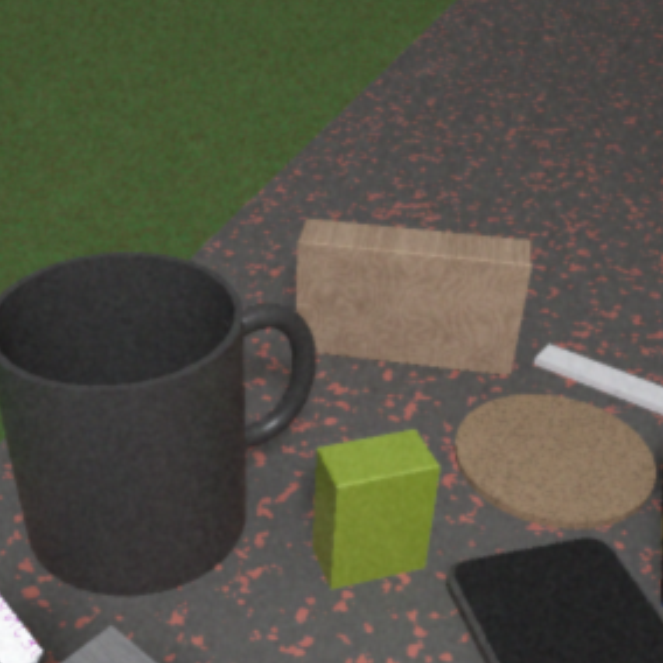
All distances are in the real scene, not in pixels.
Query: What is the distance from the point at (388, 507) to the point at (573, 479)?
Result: 10.8 centimeters
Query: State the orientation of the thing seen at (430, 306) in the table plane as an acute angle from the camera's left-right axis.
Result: 8 deg
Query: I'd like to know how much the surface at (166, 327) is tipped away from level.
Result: 90 deg
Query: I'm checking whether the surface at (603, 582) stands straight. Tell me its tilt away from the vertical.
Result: 90 deg
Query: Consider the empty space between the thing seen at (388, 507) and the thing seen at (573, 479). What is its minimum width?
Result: 4.1 centimeters
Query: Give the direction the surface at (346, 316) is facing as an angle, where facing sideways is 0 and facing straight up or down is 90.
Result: 0 deg
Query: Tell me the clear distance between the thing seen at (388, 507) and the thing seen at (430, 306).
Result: 11.9 centimeters
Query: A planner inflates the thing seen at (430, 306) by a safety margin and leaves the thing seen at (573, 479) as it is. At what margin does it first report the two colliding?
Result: 2.0 centimeters
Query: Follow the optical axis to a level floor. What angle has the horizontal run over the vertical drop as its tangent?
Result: 57 deg
